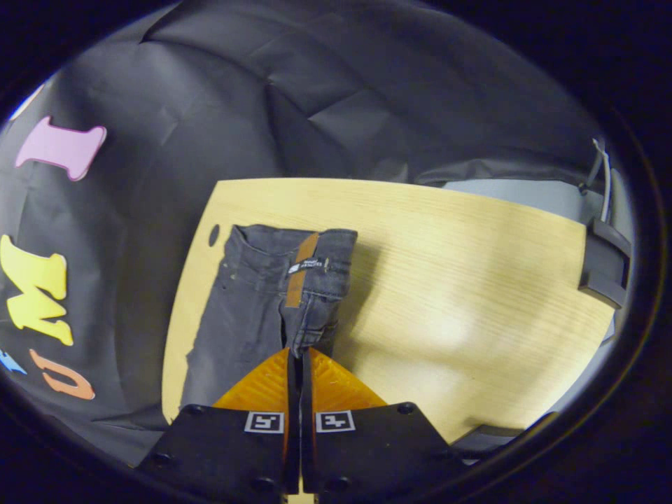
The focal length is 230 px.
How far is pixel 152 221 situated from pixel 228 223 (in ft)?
0.882

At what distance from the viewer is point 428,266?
0.587ft

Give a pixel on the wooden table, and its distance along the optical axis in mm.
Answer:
(463,294), 155 mm

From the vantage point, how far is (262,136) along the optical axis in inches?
23.04

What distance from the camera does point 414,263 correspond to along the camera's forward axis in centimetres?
18.6

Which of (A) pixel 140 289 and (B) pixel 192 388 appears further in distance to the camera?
(A) pixel 140 289

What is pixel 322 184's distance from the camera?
0.274 metres

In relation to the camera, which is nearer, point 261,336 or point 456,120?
point 261,336

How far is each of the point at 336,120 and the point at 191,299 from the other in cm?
81.5

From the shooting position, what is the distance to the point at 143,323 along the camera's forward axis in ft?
1.531

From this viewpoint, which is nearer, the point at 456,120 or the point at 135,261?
the point at 135,261

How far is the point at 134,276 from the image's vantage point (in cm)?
42.6

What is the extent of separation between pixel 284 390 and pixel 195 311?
44.4 cm

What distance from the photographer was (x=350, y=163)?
0.889 metres

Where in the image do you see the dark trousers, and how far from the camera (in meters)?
(262, 301), 0.262 meters

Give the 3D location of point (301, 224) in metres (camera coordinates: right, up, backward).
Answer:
(-0.043, 0.039, -0.275)

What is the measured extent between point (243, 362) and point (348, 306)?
18.0 centimetres

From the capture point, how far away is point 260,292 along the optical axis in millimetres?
269

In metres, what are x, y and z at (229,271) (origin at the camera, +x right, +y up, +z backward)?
(-0.168, -0.035, -0.324)
